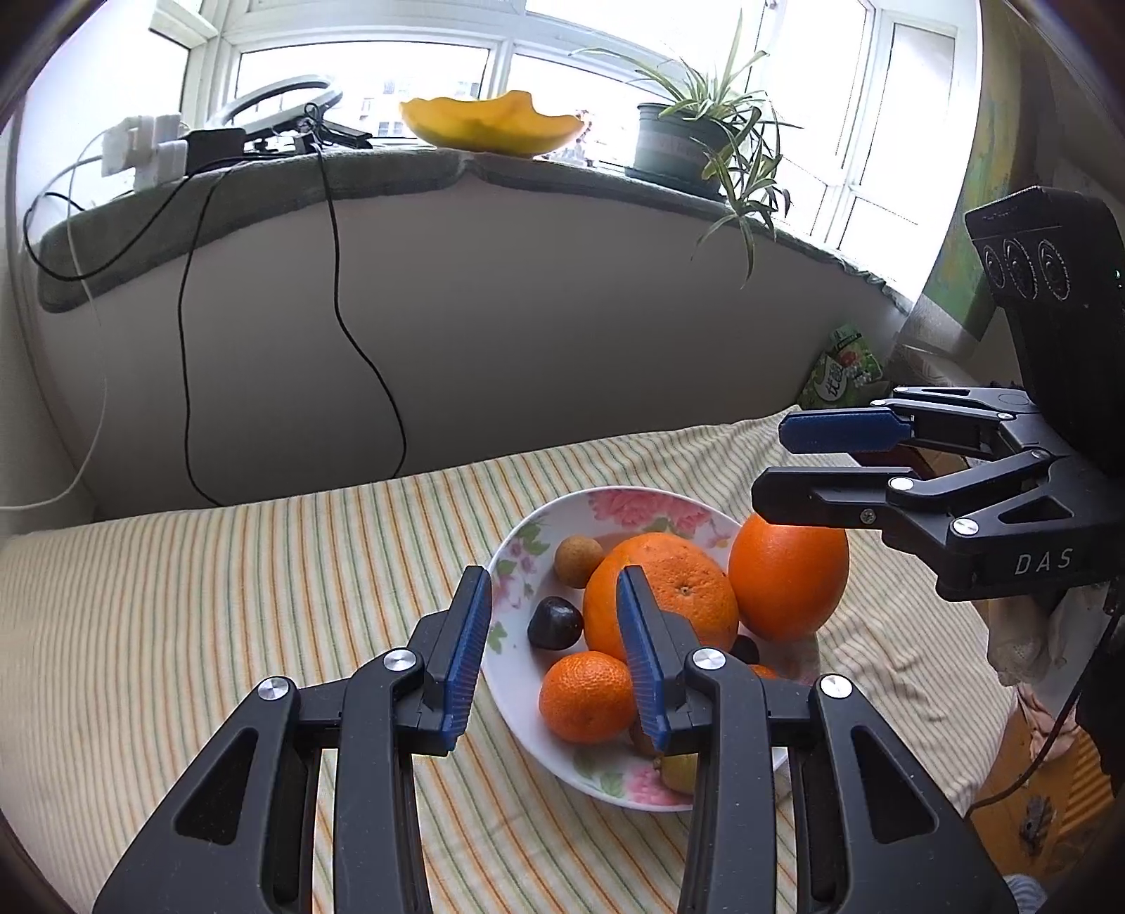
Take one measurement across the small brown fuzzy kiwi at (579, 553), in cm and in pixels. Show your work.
Real span ≈ 2.6 cm
Edges: (561, 582), (590, 537)
Span in pixels = √((590 - 561)² + (582 - 537)²) = 54 px
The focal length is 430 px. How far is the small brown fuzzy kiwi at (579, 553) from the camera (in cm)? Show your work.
Depth = focal length · real span / span in pixels = 430 · 2.6 / 54 = 20.7 cm
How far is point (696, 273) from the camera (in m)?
0.477
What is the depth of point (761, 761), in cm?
4.9
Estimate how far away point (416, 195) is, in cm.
29.4
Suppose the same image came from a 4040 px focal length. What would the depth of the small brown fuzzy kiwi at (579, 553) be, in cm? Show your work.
Depth = focal length · real span / span in pixels = 4040 · 2.6 / 54 = 194.5 cm
